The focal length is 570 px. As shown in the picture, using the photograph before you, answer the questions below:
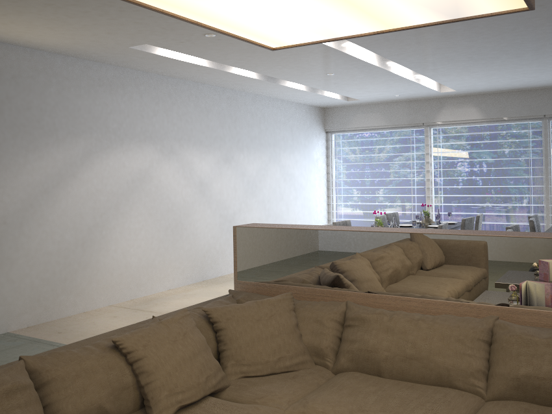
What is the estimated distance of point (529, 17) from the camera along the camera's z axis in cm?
444

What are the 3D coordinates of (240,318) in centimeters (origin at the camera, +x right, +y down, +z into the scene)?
(-17, 52, 272)

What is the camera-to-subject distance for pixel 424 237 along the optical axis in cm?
284

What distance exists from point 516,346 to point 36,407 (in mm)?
1816

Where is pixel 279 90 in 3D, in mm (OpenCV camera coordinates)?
(50, -1631, 7951)

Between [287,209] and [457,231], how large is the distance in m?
6.25

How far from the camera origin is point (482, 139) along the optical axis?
29.5 ft

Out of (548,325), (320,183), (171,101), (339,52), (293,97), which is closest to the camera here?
(548,325)

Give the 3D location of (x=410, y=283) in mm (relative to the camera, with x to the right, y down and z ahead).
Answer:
(662, 375, 2885)

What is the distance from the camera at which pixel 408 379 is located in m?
2.54

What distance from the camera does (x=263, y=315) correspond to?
9.05ft

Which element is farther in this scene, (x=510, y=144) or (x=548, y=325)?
(x=510, y=144)

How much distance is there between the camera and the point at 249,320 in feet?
8.93

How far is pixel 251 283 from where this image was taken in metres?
3.37

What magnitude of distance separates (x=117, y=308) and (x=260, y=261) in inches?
117

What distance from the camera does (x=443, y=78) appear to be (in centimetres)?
723

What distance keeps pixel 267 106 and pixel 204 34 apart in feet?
12.7

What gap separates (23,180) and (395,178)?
636cm

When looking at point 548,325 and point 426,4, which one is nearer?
point 426,4

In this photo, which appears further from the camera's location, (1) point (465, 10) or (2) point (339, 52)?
(2) point (339, 52)

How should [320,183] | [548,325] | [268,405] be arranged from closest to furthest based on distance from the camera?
[268,405], [548,325], [320,183]

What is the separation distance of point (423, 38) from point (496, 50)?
1.04 metres

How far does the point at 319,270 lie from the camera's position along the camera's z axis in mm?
3143
